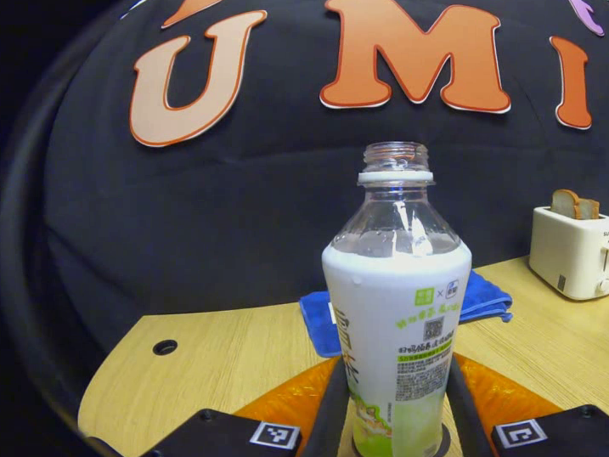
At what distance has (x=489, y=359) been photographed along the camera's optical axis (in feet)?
0.790

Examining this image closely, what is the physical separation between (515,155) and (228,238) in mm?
573

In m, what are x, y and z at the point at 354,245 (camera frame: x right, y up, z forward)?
(0.016, -0.006, 0.087)

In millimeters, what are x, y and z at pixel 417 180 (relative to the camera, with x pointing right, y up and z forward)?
(38, 19, 86)

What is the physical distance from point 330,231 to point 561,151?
0.510 m

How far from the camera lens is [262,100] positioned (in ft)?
1.399

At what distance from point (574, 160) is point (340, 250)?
1.979 feet

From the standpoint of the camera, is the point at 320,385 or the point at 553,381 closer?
the point at 320,385

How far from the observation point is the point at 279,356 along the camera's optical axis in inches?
14.17

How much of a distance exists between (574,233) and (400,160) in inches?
16.43

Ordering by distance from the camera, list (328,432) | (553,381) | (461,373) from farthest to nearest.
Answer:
(553,381)
(461,373)
(328,432)

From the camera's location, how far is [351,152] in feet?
1.419

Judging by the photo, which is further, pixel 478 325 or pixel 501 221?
pixel 501 221

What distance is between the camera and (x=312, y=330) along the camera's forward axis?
0.390 meters

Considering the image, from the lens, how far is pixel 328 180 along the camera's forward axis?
448mm

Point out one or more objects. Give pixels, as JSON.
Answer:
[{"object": "uncapped water bottle", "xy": [395, 329]}]

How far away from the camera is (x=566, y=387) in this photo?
136 millimetres

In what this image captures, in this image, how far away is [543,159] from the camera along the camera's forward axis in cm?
36.6
